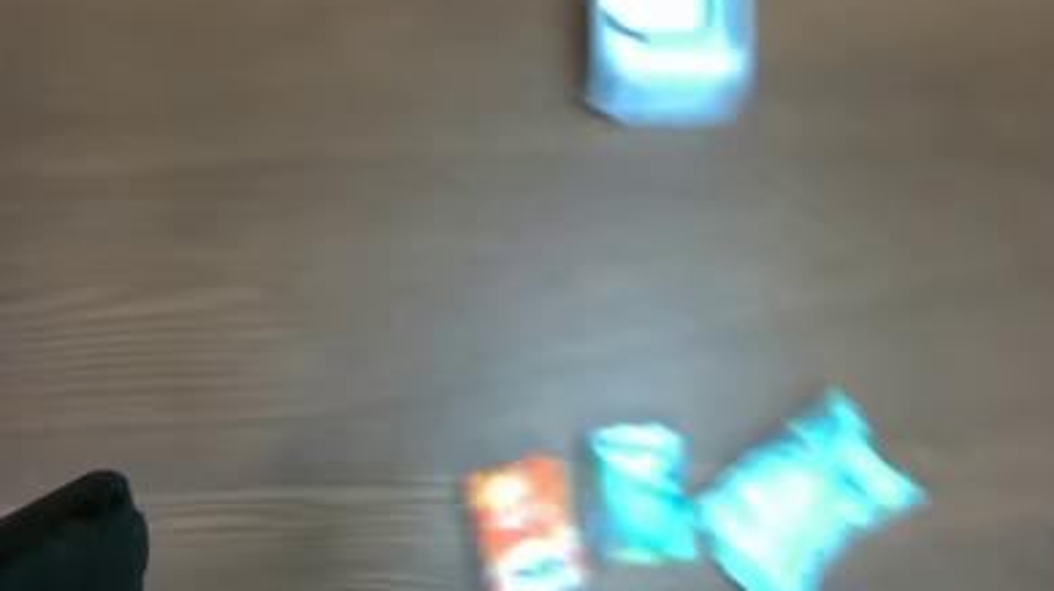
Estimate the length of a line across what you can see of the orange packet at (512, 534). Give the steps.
Physical size ≈ 5.4 cm
Edges: (479, 541), (571, 522)
Size in the image = √((571 - 479)² + (541 - 522)²) = 94 px
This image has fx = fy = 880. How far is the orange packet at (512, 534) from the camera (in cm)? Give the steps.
Distance = focal length · physical size / size in the image = 880 · 5.4 / 94 = 50.6 cm
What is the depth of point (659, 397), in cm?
55.4
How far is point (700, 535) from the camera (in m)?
0.523
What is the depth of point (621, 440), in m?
0.512
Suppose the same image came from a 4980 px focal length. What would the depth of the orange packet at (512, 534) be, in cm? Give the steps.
Distance = focal length · physical size / size in the image = 4980 · 5.4 / 94 = 286.1 cm
